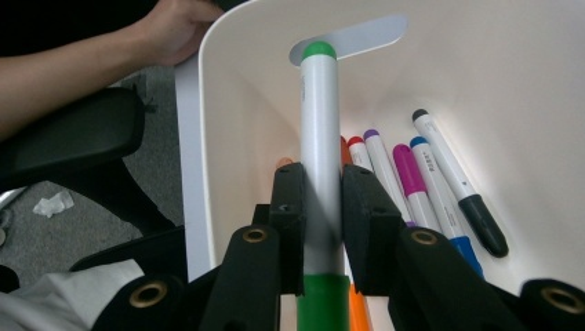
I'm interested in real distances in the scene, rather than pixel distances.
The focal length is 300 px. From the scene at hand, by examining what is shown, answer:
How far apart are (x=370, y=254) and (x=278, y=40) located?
159mm

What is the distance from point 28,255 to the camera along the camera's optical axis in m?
1.050

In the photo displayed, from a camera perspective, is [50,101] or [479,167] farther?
[50,101]

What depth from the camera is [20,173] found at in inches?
11.64

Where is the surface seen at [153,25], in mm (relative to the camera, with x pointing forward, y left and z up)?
(293, 136, 138)

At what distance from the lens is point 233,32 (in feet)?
0.573

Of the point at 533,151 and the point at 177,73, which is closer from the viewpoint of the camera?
the point at 533,151

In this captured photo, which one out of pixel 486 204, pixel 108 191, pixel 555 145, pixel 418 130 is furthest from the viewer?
pixel 108 191

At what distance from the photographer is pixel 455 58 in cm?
22.0

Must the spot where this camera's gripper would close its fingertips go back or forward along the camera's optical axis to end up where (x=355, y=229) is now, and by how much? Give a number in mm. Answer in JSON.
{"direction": "back", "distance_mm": 28}

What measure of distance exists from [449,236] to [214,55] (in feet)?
0.658

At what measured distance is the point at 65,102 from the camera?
31.3 centimetres

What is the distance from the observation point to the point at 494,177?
0.229 meters

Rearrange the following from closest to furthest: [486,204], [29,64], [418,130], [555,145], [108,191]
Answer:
[555,145] → [486,204] → [418,130] → [29,64] → [108,191]

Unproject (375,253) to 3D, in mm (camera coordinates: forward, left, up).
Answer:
(75, -21, -22)

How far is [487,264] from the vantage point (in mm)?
218

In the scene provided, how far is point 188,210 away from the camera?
28.4cm

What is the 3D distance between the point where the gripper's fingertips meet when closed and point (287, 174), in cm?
1.9

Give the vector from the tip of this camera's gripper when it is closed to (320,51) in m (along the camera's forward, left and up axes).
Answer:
(0.015, -0.003, 0.055)

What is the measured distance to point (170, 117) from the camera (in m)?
1.230

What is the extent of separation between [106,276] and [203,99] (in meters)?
0.324

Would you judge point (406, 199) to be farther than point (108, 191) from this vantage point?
No

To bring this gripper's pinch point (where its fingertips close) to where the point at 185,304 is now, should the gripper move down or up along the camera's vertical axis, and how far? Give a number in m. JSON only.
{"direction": "down", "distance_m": 0.020}

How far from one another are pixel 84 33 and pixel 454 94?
0.424 m

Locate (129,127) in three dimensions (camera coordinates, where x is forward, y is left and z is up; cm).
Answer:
(30.5, 16.7, 3.9)

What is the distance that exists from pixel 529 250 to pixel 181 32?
35.1 centimetres

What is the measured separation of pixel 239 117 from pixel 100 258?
1.447 feet
